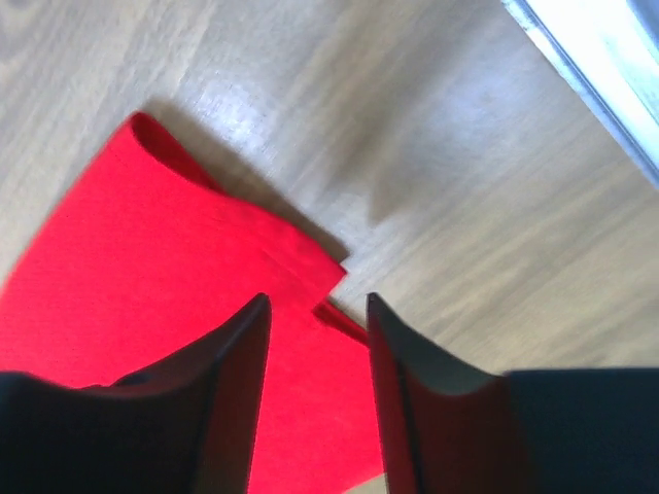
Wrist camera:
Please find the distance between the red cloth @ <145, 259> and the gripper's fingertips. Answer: From the end effector fingertips to the red cloth @ <145, 259> it is 90 millimeters.
